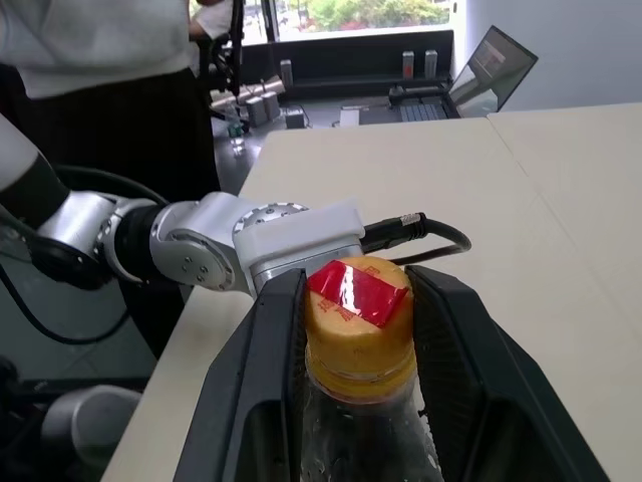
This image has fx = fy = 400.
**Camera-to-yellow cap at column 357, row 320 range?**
Approximately 8.8cm

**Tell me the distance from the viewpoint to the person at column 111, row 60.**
Approximately 69.9cm

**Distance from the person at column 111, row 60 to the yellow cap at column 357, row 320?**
Approximately 79.0cm

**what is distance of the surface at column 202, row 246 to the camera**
Approximately 24.7cm

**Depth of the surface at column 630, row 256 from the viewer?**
Approximately 36.8cm

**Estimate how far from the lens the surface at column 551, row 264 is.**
Approximately 37.0cm

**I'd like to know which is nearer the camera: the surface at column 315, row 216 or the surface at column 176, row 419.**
The surface at column 315, row 216

